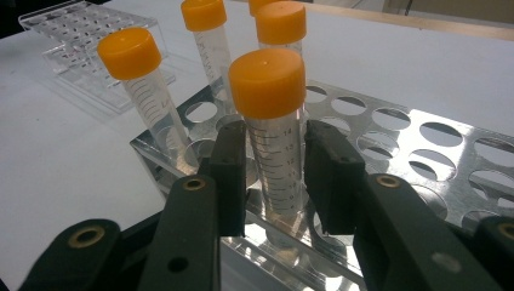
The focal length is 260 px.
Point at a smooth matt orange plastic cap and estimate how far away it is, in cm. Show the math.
Position in the image: (267, 73)
Edges: (267, 49), (267, 118)
Span in the image = 118 - 49 = 69 px
Real span ≈ 1.8 cm
Depth = focal length × real span / span in the image = 260 × 1.8 / 69 = 6.8 cm
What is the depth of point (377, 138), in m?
0.129
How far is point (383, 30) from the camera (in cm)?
38.5
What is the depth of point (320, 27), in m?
0.408
